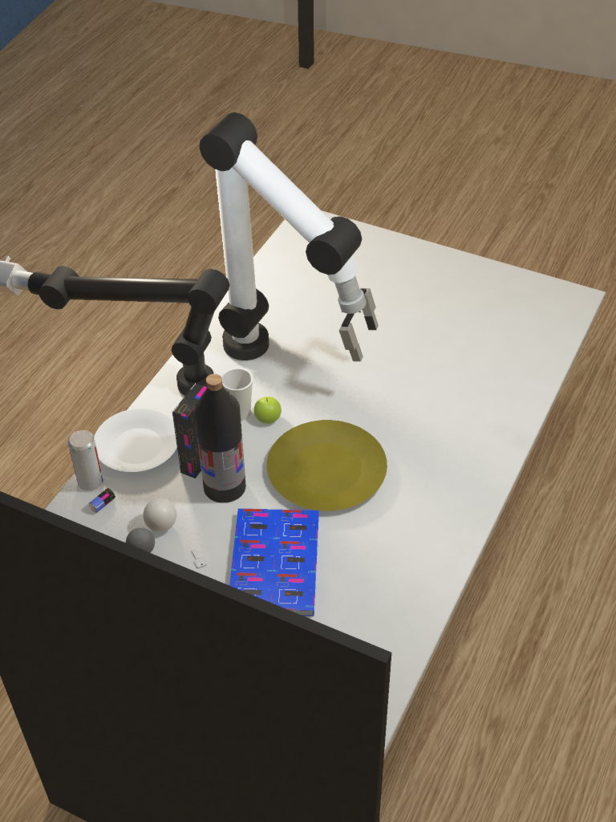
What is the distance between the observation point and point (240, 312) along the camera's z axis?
254.0 centimetres

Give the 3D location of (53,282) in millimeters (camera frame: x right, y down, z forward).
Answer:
(-537, -272, 2427)

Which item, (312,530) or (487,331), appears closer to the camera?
(312,530)

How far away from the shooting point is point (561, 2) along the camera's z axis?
499.7cm

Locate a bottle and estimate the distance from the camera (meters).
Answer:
(220, 442), 2.215 meters

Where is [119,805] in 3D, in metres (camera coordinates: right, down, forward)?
(-0.429, 0.898, 2.622)

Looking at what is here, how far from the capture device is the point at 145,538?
7.289ft

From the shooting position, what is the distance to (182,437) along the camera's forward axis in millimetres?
2312

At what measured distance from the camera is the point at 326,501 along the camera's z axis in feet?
7.652

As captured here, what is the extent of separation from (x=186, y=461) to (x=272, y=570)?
31.4 centimetres

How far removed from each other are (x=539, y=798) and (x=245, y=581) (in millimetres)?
1140

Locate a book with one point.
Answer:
[277,556]

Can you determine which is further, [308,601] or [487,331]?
[487,331]

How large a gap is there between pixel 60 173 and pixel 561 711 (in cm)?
296.6

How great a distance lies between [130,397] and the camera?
381.5 centimetres

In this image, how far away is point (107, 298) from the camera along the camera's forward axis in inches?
95.04

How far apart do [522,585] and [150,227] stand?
6.825 feet

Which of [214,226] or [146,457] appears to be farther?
[214,226]

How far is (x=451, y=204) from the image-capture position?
14.871 feet
